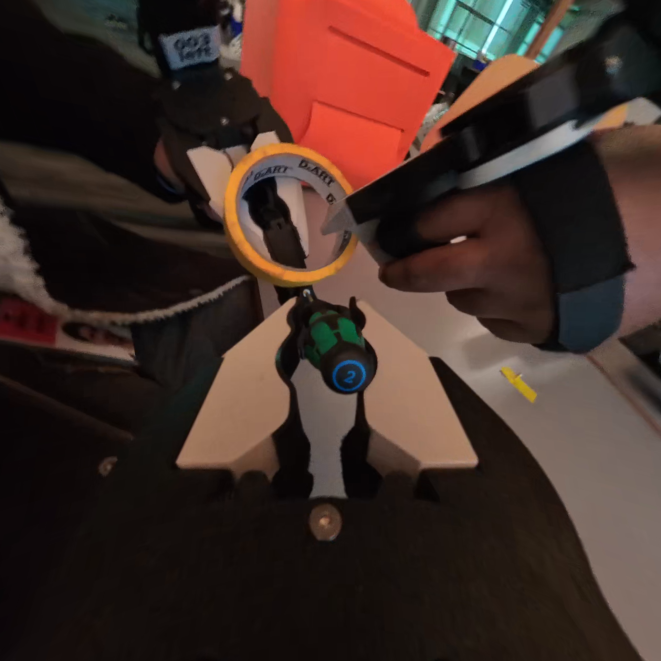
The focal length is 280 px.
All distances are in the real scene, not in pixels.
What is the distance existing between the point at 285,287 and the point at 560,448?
1.307ft

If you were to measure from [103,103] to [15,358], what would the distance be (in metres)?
0.235

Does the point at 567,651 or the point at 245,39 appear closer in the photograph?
the point at 567,651

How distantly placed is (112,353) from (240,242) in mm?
170

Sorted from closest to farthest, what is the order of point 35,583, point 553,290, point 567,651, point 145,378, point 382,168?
point 567,651
point 553,290
point 35,583
point 145,378
point 382,168

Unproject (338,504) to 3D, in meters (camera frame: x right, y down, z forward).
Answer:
(0.002, 0.033, 0.052)

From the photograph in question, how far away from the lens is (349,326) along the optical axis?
3.91 inches

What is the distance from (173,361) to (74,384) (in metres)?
0.089

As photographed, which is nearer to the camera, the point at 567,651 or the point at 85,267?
the point at 567,651

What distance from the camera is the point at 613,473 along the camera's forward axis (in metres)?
0.354

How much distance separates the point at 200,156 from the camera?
200mm

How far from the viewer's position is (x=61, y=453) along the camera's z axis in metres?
0.175

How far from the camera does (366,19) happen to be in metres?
0.401

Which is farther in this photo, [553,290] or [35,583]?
[35,583]

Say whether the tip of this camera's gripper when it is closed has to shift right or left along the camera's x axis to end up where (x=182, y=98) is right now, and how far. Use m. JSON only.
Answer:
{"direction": "left", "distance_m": 0.107}

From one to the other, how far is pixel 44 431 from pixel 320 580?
0.226 m

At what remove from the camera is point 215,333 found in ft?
1.087

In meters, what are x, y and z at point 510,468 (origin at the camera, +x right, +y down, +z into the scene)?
(0.040, 0.031, 0.062)

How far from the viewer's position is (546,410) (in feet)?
1.273

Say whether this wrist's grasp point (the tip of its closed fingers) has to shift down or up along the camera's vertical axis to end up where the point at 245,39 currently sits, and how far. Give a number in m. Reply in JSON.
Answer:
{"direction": "up", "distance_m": 0.608}

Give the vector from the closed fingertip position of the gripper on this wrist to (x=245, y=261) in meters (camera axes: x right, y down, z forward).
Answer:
(-0.054, -0.030, 0.028)

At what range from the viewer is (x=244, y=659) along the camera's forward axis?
0.120 ft

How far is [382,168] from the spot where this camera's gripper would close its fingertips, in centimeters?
53.5

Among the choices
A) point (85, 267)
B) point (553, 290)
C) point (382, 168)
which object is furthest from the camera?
point (382, 168)

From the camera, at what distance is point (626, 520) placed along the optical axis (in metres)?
0.314

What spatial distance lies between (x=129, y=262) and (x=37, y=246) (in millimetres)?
76

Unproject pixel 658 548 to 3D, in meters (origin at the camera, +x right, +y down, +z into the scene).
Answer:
(0.359, 0.239, 0.304)
